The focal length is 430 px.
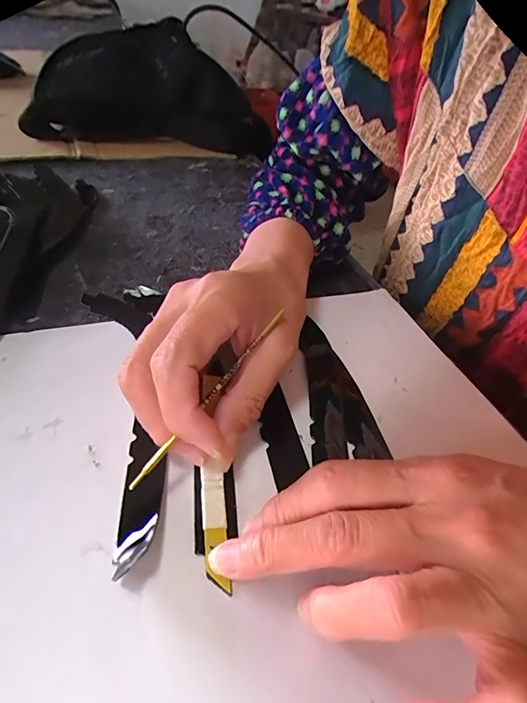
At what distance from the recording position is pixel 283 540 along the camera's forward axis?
156 mm

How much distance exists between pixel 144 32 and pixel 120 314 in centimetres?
46.1

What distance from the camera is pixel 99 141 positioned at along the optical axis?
0.514 meters

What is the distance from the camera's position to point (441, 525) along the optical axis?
0.472ft

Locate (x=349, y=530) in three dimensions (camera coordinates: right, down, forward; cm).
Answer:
(2.9, 6.1, 14.7)

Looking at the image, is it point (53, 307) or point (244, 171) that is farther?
point (244, 171)

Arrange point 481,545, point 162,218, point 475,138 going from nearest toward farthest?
point 481,545
point 475,138
point 162,218

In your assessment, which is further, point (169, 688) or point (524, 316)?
point (524, 316)

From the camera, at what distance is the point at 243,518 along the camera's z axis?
0.185 m

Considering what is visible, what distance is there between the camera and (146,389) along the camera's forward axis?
0.177 meters

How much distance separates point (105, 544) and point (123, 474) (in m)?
0.032

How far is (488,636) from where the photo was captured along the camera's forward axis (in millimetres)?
132

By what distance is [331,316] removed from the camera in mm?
303

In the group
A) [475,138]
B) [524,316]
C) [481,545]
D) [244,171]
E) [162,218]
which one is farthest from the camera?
[244,171]

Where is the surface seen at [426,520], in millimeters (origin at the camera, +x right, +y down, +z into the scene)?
(55, 58, 146)

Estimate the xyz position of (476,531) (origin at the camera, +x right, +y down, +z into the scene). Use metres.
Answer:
(0.070, 0.058, 0.140)

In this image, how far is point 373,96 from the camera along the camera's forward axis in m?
0.289

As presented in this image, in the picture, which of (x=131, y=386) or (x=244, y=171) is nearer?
(x=131, y=386)

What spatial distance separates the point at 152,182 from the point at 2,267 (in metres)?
0.216

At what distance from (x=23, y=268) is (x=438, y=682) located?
0.318 metres

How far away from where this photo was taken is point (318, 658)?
151 millimetres

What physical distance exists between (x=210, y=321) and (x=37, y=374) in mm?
127
